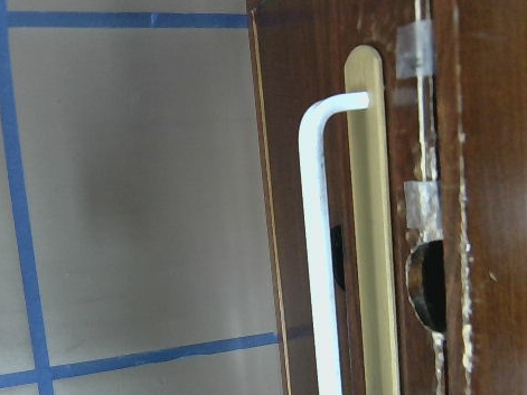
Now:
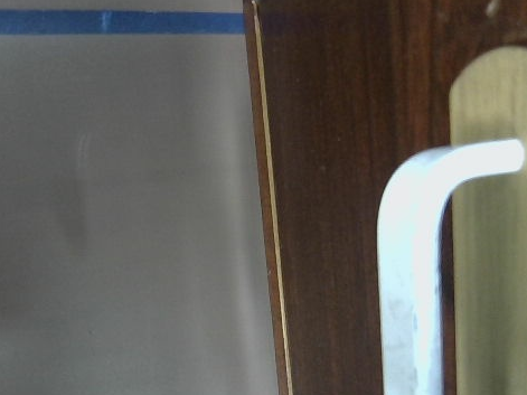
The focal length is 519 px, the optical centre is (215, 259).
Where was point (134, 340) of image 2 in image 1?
[162, 232]
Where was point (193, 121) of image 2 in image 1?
[208, 87]
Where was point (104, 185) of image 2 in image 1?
[147, 126]
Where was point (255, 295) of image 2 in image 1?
[247, 211]
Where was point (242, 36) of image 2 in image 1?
[246, 30]
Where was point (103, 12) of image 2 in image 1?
[152, 13]
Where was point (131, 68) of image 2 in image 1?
[169, 50]
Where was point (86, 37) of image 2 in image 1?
[141, 30]
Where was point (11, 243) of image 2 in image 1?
[87, 159]
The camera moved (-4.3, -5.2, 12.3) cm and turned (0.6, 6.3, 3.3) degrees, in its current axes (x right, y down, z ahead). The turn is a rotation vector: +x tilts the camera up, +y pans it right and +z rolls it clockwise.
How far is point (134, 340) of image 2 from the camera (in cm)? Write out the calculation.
In image 1: (162, 232)
Lens distortion: small
Without the rotation = (162, 232) rotated by (-0.6, -6.3, -3.3) degrees = (102, 242)
Parallax in y = 242 - 340 = -98 px
Pixels from centre = 242 - 259 = -17 px
Depth = (focal length * move down - pixels from centre * move ahead) / parallax = (519 * (-5.2) - (-17) * 12.3) / (-98) = (-2698.8 - (-209.1)) / (-98) = -2489.7 / (-98) = 25.4 cm
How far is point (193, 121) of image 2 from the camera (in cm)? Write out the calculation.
In image 1: (208, 87)
Lens distortion: small
Without the rotation = (208, 87) rotated by (-0.6, -6.3, -3.3) degrees = (141, 94)
Parallax in x = 141 - 193 = -52 px
Pixels from centre = 141 - 215 = -74 px
Depth = (focal length * move right - pixels from centre * move ahead) / parallax = (519 * (-4.3) - (-74) * 12.3) / (-52) = (-2231.7 - (-910.2)) / (-52) = -1321.5 / (-52) = 25.4 cm
